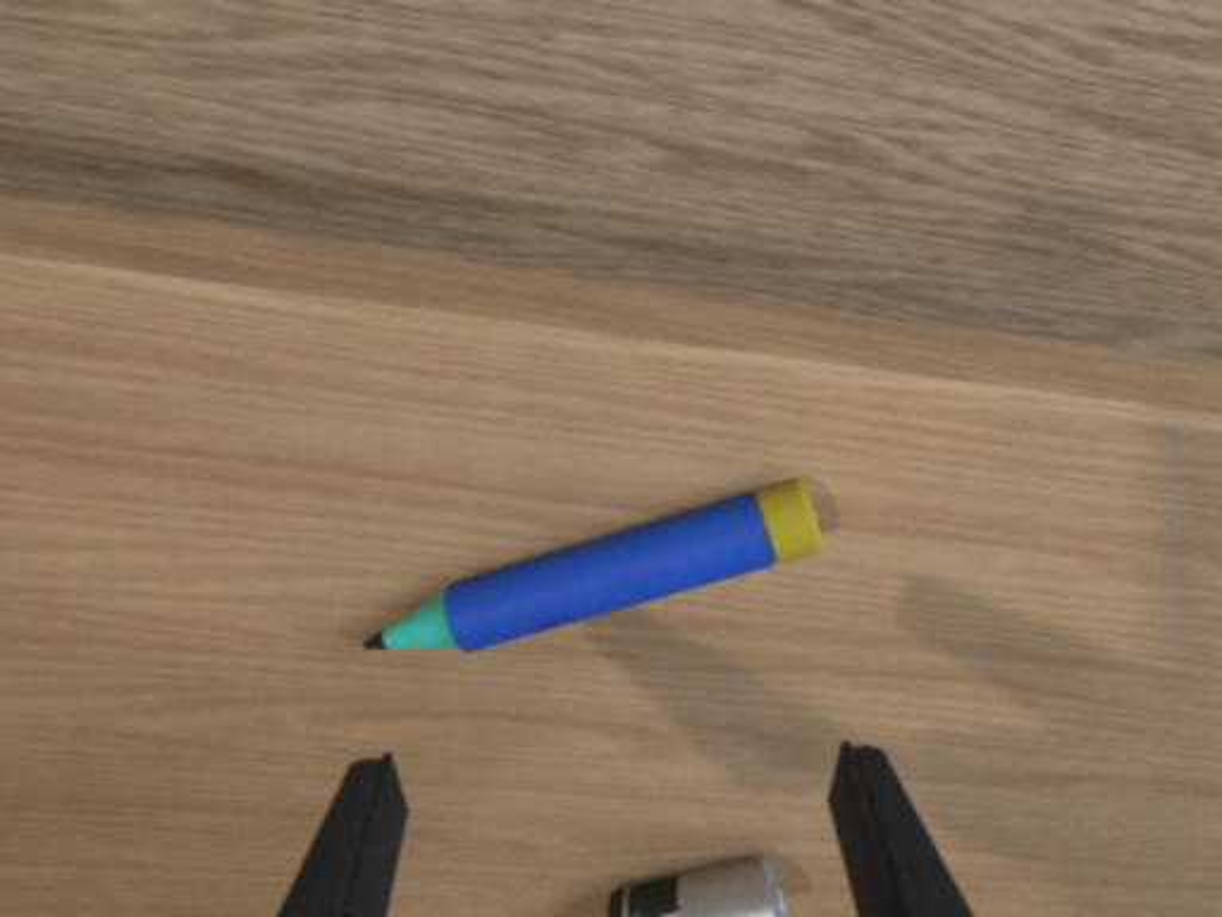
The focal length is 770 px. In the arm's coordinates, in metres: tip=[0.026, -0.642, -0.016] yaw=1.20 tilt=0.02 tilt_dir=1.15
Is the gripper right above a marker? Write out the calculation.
Marker: pixel (614, 571)
Where the gripper would land: (606, 518)
Gap right in the picture ~ 0.001 m
Gap up in the picture ~ -0.003 m
Picture right, in the arm's axes = (cos(yaw), sin(yaw)) = (cos(1.20), sin(1.20)) = (0.362, 0.932)
Picture up, in the arm's axes = (-sin(yaw), cos(yaw)) = (-0.932, 0.362)
Move = gap right * picture right + gap up * picture up = 0.001 * (0.362, 0.932) + (-0.003) * (-0.932, 0.362) = (0.003, 0.000) m
Target = tip + move = (0.026, -0.642) + (0.003, 0.000) = (0.029, -0.642) m
Length of the move = sqrt(0.003**2 + 0.000**2) = 0.003 m
Lined up (within 0.02 m)? 0.003 < 0.02, so yes
